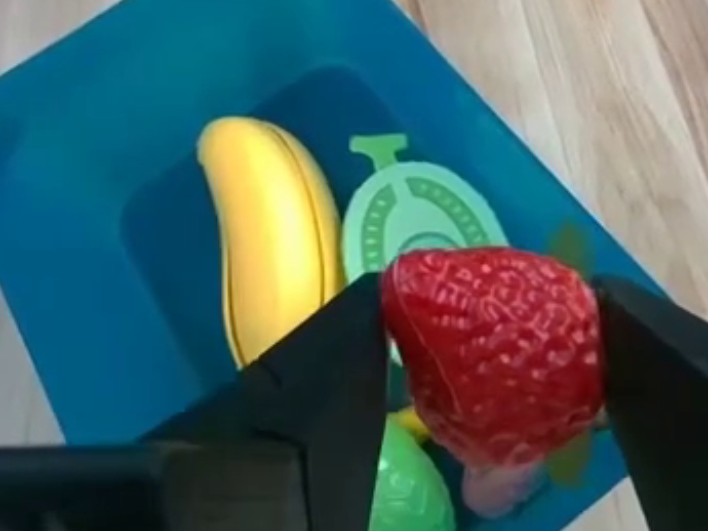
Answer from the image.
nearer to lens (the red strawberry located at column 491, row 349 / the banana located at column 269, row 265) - the red strawberry
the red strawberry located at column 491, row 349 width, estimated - 1.1 inches
